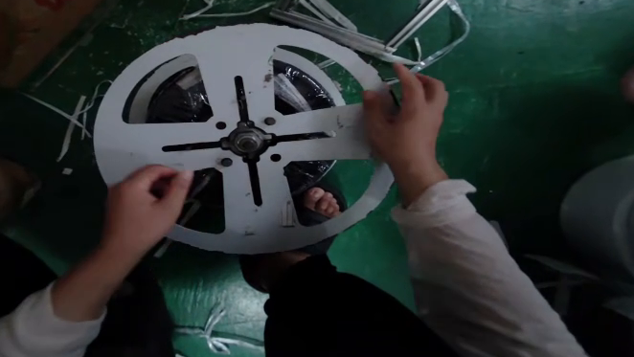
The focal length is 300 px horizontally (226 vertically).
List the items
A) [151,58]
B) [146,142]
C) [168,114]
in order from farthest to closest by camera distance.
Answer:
[168,114] > [146,142] > [151,58]

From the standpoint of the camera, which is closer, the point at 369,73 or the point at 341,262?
the point at 369,73

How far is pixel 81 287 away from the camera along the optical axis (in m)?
0.242

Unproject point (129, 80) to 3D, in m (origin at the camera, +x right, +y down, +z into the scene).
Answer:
(-0.216, -0.146, 0.292)

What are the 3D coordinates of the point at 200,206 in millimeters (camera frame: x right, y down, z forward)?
(-206, 70, 539)

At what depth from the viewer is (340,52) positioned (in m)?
0.342

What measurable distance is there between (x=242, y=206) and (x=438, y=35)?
519 mm

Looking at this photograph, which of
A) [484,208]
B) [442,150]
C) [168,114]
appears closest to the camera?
[168,114]

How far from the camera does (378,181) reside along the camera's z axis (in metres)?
0.417

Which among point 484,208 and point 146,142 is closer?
point 146,142

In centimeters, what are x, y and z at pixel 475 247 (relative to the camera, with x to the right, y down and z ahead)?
(12.8, 7.0, 33.0)

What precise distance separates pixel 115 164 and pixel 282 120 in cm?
21.7

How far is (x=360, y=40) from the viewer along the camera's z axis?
49.7 cm

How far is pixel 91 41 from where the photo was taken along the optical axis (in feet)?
1.261

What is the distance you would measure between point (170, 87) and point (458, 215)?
0.379 metres

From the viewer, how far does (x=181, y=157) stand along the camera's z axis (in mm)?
348

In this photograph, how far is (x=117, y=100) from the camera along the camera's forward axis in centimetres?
29.8

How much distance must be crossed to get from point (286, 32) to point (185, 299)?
0.630 meters

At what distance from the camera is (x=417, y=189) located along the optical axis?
0.344m

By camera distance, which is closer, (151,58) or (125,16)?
(151,58)

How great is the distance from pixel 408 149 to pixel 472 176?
39.0 cm

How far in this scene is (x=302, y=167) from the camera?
0.475 m

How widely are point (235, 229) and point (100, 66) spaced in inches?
16.55
